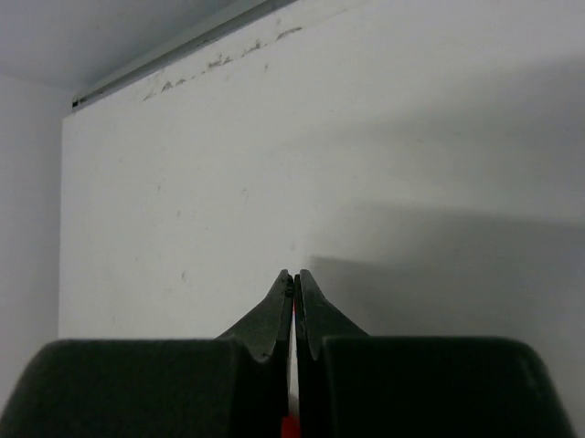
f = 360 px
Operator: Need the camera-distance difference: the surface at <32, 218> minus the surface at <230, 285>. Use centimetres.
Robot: 44.4
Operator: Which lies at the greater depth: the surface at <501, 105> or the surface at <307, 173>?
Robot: surface at <307, 173>
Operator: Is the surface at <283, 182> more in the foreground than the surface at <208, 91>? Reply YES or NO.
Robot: YES
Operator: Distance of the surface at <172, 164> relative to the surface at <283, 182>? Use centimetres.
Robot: 13.5
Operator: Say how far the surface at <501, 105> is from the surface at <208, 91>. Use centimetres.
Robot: 18.7
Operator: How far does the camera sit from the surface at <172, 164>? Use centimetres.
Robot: 28.2
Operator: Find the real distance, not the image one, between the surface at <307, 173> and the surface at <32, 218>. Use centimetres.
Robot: 70.0
